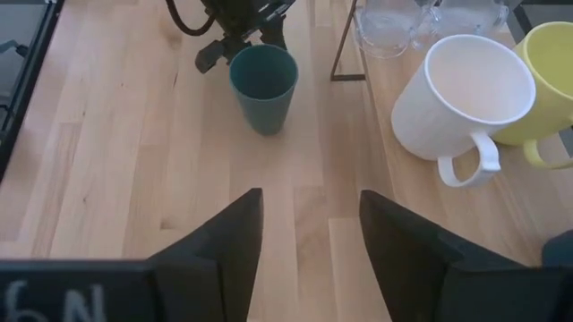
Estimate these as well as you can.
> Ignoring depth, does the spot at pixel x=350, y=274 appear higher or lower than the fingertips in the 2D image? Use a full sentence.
In the 2D image, the spot at pixel x=350, y=274 appears lower than the fingertips.
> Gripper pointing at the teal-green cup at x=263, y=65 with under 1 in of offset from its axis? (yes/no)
no
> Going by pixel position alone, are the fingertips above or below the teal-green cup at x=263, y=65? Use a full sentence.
The fingertips appear below the teal-green cup at x=263, y=65 in the camera image.
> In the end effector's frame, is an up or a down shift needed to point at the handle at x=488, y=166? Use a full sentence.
To aim directly at the handle at x=488, y=166, the end effector must shift, in its own frame, down.
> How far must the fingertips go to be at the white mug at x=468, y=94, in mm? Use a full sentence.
The distance separating the white mug at x=468, y=94 from the fingertips is 223 mm.
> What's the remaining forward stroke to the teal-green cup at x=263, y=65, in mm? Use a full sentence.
Looking down the gripper's axis, the fingertips are behind the teal-green cup at x=263, y=65 by 319 mm.
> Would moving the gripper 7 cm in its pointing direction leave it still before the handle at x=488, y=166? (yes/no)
yes
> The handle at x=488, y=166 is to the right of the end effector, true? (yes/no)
yes
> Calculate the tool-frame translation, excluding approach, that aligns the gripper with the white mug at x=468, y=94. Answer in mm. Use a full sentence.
To line the gripper up with the white mug at x=468, y=94 in its own frame, it should move 149 mm right and 22 mm up.
